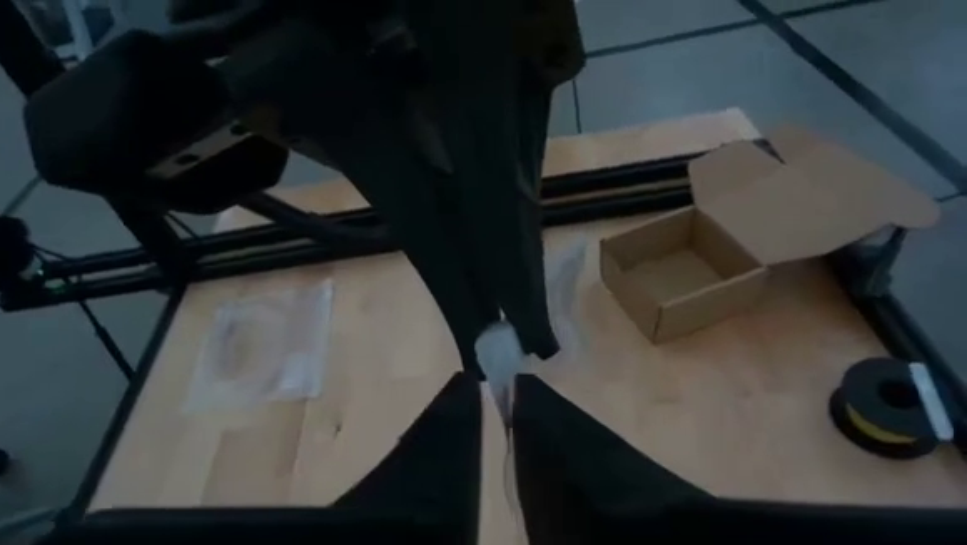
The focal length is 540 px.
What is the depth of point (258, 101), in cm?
12.1
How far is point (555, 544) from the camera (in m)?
0.069
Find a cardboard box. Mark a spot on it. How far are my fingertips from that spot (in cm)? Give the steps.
Where the fingertips would meet: at (489, 395), depth ≈ 10.9 cm
Cardboard box: at (784, 208), depth ≈ 49.0 cm
Forward = object depth - fingertip depth = 49.0 - 10.9 = 38.1 cm
Right of the fingertips ≈ 30.6 cm
Down from the fingertips ≈ -10.5 cm
Total distance = √(forward² + right² + down²) = √(38.1² + 30.6² + (-10.5)²) = 50.0 cm
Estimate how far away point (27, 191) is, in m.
2.588
